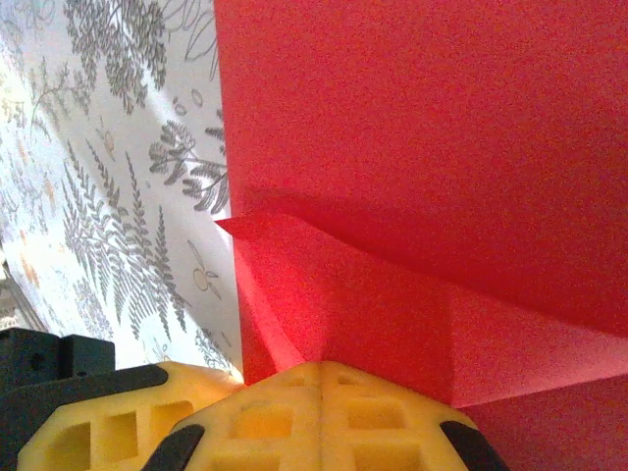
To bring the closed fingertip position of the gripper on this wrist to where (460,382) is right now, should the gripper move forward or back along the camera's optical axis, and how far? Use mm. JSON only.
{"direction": "back", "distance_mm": 25}

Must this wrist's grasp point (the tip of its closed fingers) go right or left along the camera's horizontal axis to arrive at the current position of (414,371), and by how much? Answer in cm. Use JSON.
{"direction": "right", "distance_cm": 1.8}

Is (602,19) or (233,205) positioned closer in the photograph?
(602,19)

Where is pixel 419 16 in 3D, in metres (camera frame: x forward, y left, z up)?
(0.057, -0.015, 0.033)

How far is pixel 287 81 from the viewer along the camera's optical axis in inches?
3.10

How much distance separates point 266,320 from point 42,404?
5.7cm

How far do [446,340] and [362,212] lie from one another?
0.091 feet

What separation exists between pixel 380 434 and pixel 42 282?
0.394 m

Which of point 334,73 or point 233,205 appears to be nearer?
point 334,73

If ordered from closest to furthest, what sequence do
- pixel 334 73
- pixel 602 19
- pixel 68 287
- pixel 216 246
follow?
pixel 602 19, pixel 334 73, pixel 216 246, pixel 68 287

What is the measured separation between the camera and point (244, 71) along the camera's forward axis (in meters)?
0.087

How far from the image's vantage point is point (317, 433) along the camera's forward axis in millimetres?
61

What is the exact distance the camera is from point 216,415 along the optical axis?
0.218ft

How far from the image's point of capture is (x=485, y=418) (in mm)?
66

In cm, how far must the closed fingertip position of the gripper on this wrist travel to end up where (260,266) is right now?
3.3

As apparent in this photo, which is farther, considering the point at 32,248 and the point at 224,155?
the point at 32,248

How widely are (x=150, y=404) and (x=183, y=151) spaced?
0.231 feet

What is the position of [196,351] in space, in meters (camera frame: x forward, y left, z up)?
(0.146, 0.046, -0.045)

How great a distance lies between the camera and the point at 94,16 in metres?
0.133

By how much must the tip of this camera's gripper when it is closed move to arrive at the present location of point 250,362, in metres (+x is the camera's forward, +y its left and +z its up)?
(0.023, 0.021, -0.003)

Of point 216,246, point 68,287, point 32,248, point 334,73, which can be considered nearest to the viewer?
point 334,73

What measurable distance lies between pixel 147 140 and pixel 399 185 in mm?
98

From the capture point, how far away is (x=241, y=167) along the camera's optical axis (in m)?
0.096

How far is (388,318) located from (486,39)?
0.050m

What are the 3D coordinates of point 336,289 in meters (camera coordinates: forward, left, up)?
(0.084, -0.004, -0.012)

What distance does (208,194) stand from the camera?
11.1 centimetres

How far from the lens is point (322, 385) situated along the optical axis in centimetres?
7.7
